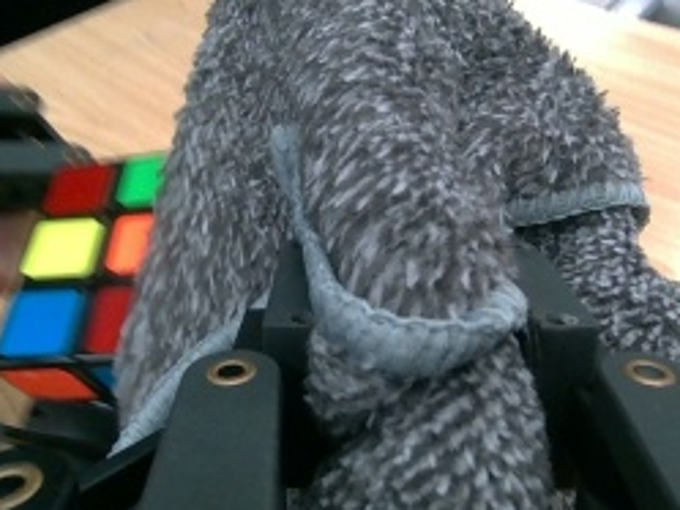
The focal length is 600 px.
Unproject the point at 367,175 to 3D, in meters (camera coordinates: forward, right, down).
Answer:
(0.076, 0.004, -0.010)

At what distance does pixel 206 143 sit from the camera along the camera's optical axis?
98 mm

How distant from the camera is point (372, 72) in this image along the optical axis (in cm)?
8.7

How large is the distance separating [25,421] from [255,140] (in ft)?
0.268

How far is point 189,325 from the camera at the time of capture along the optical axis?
8.6 centimetres

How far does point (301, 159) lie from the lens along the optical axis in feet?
0.283

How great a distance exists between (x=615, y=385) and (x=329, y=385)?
32 millimetres

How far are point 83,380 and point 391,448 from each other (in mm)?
81

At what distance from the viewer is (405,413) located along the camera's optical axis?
6.5cm

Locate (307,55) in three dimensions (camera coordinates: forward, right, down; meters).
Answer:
(0.093, -0.005, -0.032)

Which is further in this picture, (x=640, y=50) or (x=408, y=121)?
(x=640, y=50)

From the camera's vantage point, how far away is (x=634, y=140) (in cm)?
34.2

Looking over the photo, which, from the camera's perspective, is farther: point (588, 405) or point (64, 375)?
point (64, 375)

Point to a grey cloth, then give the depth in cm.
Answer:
[394,189], 7.4 cm

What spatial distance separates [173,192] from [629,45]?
1.385ft

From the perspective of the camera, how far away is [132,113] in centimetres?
38.7

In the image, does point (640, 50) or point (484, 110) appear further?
point (640, 50)

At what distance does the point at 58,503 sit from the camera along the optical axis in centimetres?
5.4
